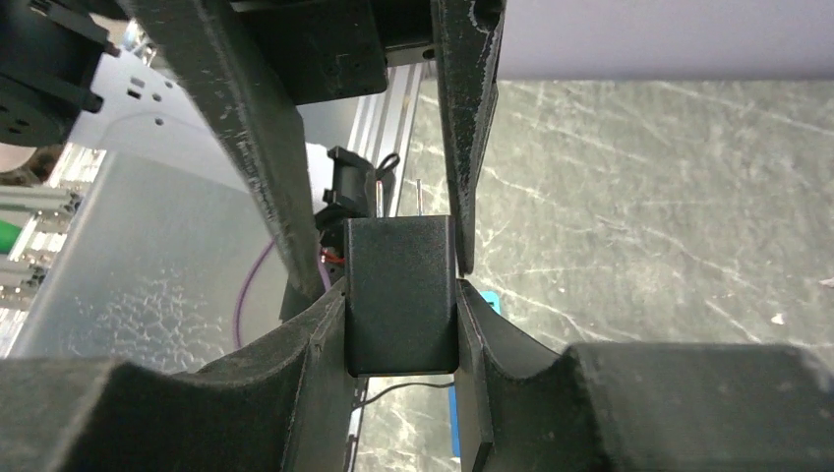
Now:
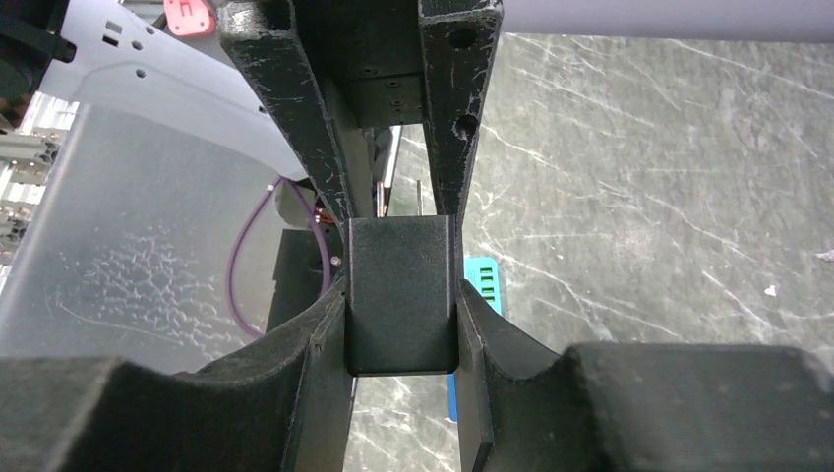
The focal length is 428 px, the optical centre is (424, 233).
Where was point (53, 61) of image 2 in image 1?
[82, 112]
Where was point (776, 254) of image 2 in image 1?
[779, 281]
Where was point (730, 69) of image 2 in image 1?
[716, 106]
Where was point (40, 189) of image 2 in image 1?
[62, 237]
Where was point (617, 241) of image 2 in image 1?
[617, 273]
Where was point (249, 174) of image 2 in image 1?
[258, 217]
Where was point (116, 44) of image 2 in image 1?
[139, 97]
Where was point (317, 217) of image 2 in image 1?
[322, 257]
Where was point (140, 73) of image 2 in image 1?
[159, 121]
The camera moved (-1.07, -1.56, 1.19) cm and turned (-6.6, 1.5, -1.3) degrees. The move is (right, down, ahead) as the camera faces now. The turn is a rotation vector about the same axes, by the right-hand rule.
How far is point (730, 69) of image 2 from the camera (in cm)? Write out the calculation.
In image 1: (716, 106)
Lens distortion: small
With the camera's turn undone = (716, 106) rotated by (6.6, -1.5, 1.3) degrees = (715, 60)
Parallax in x = 715 − 730 = -15 px
Pixels from centre = 715 − 424 = 291 px
Depth = (focal length × move right − pixels from centre × move ahead) / parallax = (428 × (-1.07) − 291 × 1.19) / (-15) = (-457.96 − 346.29) / (-15) = -804.25 / (-15) = 53.6 cm
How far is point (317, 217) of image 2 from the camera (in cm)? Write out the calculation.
In image 1: (322, 257)
Lens distortion: small
With the camera's turn undone = (322, 257) rotated by (6.6, -1.5, 1.3) degrees = (310, 205)
Parallax in y = 205 − 217 = -12 px
Pixels from centre = 205 − 233 = -28 px
Depth = (focal length × move down − pixels from centre × move ahead) / parallax = (428 × (-1.56) − (-28) × 1.19) / (-12) = (-667.68 − (-33.32)) / (-12) = -634.36 / (-12) = 52.9 cm
